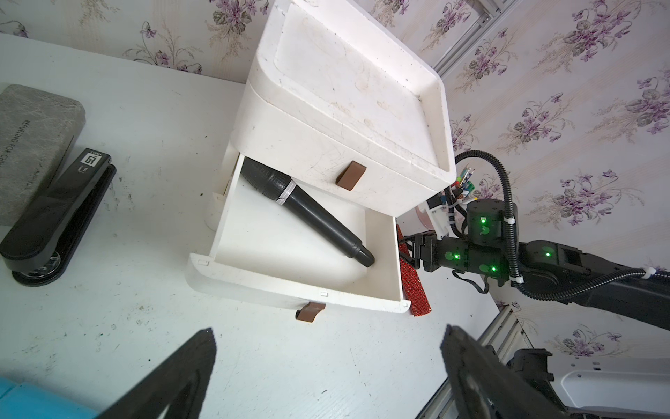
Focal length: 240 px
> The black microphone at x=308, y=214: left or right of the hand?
Left
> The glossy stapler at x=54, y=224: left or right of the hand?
Left
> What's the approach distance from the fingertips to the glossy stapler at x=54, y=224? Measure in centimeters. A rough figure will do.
14 centimeters
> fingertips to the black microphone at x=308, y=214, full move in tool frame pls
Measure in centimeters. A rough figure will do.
Left: 3 centimeters / down: 7 centimeters / forward: 22 centimeters
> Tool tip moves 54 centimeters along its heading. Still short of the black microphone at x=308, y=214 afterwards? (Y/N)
N
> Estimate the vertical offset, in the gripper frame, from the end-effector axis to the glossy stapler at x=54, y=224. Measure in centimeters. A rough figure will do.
Down: 3 centimeters
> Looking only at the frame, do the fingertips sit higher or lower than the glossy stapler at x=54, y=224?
Lower
